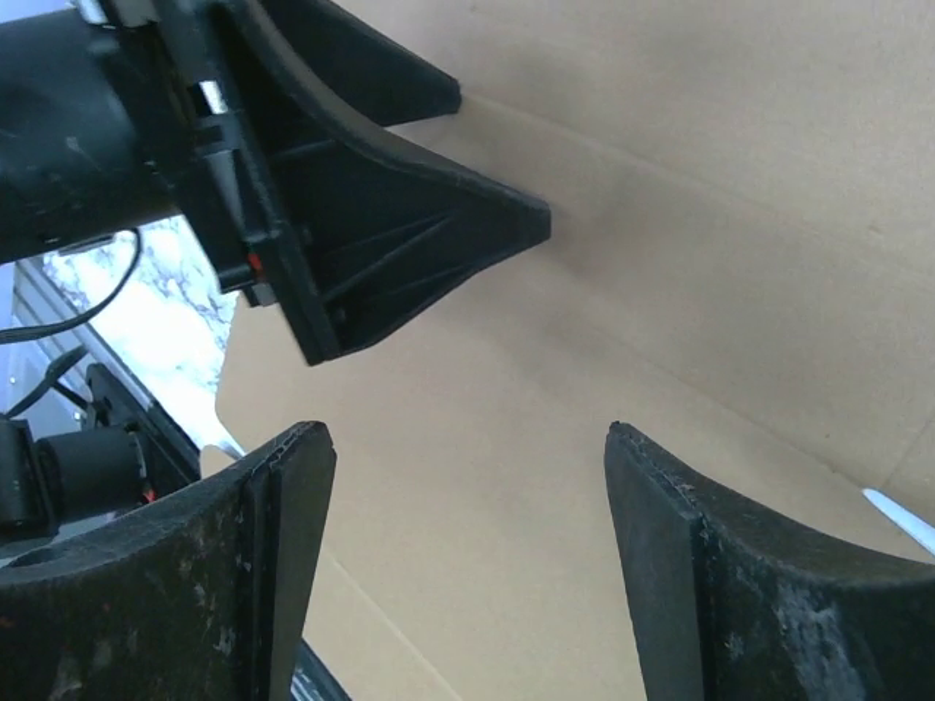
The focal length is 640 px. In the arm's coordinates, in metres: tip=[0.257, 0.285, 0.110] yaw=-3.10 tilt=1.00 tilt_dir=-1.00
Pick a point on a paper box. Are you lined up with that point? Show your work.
Paper box: at (801, 219)
Spot straight below the gripper: (643, 392)
Gap right in the image ≈ 0.051 m
Gap up in the image ≈ 0.056 m
Image right, in the arm's axes = (cos(yaw), sin(yaw)) = (cos(-3.10), sin(-3.10)) = (-0.999, -0.042)
Image up, in the arm's axes = (-sin(yaw), cos(yaw)) = (0.042, -0.999)
Move = gap right * image right + gap up * image up = 0.051 * (-0.999, -0.042) + 0.056 * (0.042, -0.999) = (-0.049, -0.058) m
Goal = tip + move = (0.257, 0.285) + (-0.049, -0.058) = (0.208, 0.227) m
Length of the move = sqrt((-0.049)^2 + (-0.058)^2) = 0.076 m
Lined up (within 0.02 m)? 0.076 >= 0.02, so no
